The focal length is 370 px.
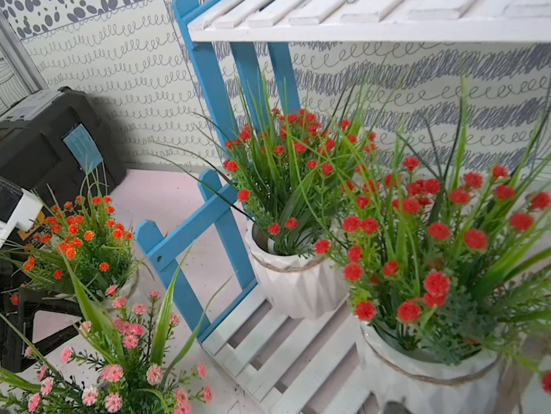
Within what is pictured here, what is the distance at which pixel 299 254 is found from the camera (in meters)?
0.327

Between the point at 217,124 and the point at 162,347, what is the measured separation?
0.174 m

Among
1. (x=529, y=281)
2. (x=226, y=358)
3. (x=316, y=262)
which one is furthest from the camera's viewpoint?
(x=226, y=358)

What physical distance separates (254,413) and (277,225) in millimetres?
164

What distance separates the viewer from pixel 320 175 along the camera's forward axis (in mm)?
280

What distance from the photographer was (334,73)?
0.484 m

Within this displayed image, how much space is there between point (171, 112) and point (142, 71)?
78mm

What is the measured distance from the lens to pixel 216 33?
24.6 cm

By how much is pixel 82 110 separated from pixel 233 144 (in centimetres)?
40.1

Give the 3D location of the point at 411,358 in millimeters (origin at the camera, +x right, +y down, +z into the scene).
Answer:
(80, 88, 254)

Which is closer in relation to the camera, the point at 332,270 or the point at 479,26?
the point at 479,26

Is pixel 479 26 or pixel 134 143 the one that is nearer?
pixel 479 26

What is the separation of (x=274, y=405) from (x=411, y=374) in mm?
125

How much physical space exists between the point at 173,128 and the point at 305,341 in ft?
1.407

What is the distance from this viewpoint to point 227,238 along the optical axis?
0.370 m

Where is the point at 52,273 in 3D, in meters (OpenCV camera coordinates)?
(-0.214, 0.060, 0.320)

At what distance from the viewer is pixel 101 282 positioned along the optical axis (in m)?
0.347

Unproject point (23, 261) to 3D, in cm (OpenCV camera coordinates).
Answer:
(-25.4, 5.2, 32.9)

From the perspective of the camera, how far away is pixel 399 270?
22.1 cm

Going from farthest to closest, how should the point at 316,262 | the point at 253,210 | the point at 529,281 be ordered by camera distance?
the point at 316,262 → the point at 253,210 → the point at 529,281

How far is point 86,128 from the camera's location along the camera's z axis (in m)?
0.581

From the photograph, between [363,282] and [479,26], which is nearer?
[479,26]

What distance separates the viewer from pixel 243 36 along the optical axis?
0.233m
